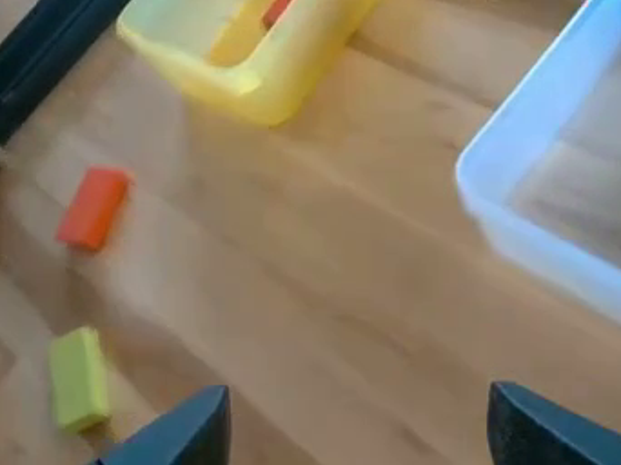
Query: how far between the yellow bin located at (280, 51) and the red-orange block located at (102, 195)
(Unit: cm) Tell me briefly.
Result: The distance is about 16.3 cm.
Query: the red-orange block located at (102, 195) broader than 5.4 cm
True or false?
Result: False
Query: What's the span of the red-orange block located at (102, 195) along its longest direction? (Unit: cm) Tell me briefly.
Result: It's about 6.2 cm long.
